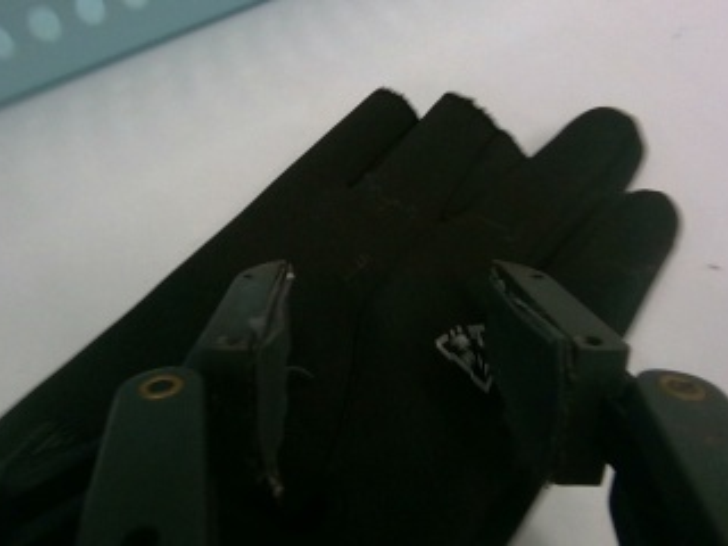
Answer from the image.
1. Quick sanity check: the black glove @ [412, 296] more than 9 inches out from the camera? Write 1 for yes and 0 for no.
0
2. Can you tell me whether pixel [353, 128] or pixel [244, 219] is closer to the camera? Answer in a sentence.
In the comparison between pixel [353, 128] and pixel [244, 219], the closer to the camera is pixel [244, 219].
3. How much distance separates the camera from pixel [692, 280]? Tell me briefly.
The camera is separated from pixel [692, 280] by 5.7 inches.
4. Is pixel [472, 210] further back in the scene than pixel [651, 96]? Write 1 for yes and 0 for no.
0
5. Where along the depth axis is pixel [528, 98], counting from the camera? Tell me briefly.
Judging by eye, pixel [528, 98] is 6.9 inches from the camera.
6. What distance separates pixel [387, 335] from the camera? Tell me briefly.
The picture puts pixel [387, 335] at a depth of 4.5 inches.
